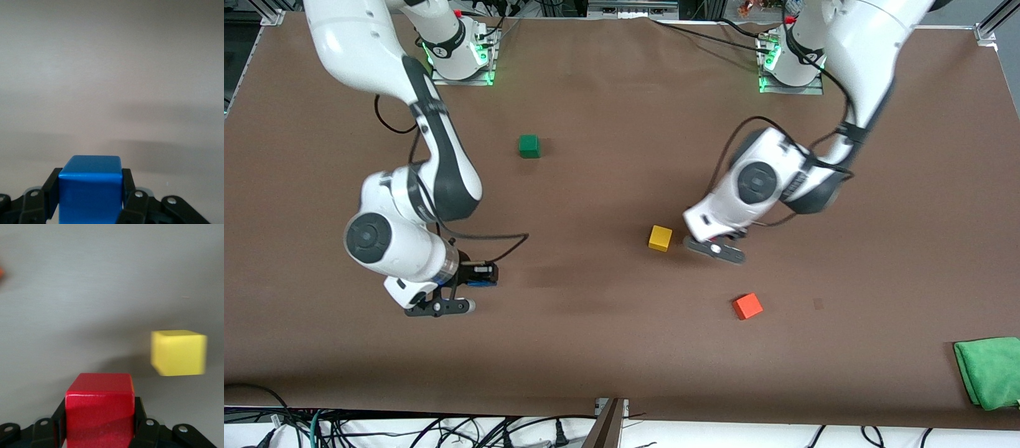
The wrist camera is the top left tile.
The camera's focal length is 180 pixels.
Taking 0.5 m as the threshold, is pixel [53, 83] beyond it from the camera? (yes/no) no
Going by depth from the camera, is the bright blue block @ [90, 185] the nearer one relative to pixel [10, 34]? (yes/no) yes
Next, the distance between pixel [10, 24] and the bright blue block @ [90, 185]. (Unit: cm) 29.8 cm
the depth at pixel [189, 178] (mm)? 312 mm
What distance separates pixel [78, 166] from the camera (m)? 0.149 m
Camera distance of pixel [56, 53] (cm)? 29.6 cm
